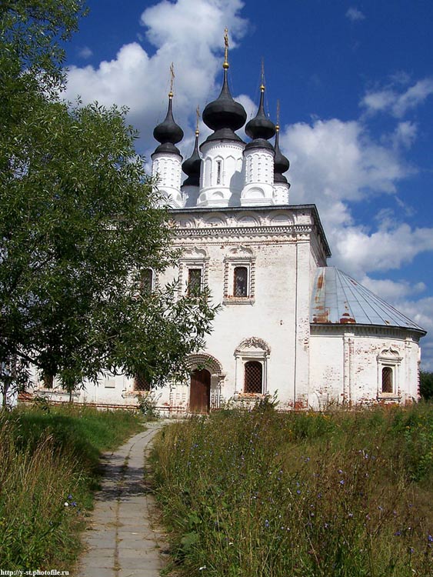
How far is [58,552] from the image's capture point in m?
4.63

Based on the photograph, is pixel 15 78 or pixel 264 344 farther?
pixel 264 344

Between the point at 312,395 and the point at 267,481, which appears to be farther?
the point at 312,395

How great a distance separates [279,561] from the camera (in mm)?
3760

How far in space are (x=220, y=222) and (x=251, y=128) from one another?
4.86 metres

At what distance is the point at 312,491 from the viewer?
4516mm

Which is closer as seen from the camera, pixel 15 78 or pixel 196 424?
pixel 15 78

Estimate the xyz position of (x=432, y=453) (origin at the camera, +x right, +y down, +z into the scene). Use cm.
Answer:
(320, 244, 847)

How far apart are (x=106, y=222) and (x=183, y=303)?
138 centimetres

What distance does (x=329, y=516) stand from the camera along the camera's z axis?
3.93 m

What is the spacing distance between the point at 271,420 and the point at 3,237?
17.5ft

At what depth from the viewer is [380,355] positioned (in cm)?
2055

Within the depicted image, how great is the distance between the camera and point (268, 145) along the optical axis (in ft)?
75.6

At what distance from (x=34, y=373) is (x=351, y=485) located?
18.3m

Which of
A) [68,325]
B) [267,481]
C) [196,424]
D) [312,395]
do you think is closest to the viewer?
[267,481]

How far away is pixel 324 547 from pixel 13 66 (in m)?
6.14

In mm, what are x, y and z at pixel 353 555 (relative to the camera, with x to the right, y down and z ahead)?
(851, 1661, 3551)

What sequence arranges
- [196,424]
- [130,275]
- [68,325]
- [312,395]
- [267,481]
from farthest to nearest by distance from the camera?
1. [312,395]
2. [196,424]
3. [130,275]
4. [68,325]
5. [267,481]

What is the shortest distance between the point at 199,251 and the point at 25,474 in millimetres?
17009

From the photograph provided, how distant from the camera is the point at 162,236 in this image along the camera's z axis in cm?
784

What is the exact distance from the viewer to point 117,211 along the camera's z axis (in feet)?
23.3

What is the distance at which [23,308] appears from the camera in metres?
6.26

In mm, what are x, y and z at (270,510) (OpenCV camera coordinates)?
(411, 1694, 4363)
